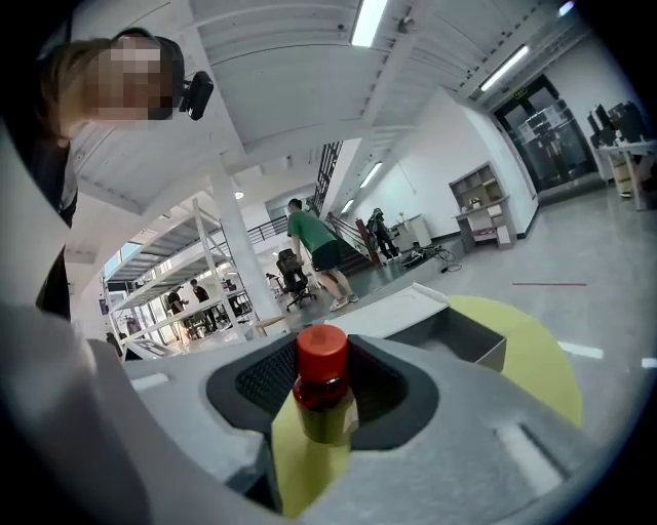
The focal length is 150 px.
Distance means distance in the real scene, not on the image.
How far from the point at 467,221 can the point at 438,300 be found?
3253 mm

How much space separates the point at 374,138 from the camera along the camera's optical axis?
108.12 inches

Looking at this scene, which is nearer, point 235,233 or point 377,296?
point 235,233

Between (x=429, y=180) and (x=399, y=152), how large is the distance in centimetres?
103.7

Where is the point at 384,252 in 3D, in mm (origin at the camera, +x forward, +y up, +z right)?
(3583, 163, 1361)

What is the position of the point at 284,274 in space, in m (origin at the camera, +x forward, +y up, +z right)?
(2.920, -0.283, -0.817)

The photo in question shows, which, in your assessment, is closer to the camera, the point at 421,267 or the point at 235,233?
the point at 235,233

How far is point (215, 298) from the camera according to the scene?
3.868 feet

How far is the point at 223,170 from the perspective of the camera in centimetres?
171.6

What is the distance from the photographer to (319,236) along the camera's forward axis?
6.105 feet

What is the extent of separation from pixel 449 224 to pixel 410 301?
3.528 metres

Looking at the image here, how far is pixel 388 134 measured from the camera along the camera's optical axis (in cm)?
272.4

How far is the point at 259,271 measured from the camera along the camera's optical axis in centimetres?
178.9

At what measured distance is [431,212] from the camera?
3064 millimetres

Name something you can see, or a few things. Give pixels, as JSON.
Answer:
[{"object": "red cap", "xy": [322, 353]}]

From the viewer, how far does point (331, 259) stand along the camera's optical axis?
6.229 feet

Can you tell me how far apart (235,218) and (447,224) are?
12.589 feet

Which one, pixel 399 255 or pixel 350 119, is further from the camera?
pixel 399 255
